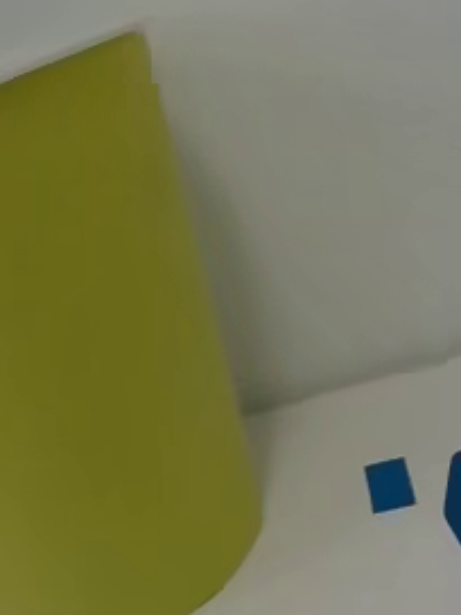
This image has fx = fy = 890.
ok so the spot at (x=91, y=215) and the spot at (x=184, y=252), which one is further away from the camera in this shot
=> The spot at (x=184, y=252)
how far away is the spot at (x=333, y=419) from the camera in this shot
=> Approximately 48.8 centimetres
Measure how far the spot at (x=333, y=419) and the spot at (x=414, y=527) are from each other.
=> Approximately 10.9 centimetres
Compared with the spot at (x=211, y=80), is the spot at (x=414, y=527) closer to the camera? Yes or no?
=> Yes
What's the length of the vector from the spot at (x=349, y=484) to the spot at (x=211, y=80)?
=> Approximately 20.9 centimetres
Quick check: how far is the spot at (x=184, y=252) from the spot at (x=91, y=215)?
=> Approximately 5.8 centimetres
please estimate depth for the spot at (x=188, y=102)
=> Approximately 45.5 centimetres
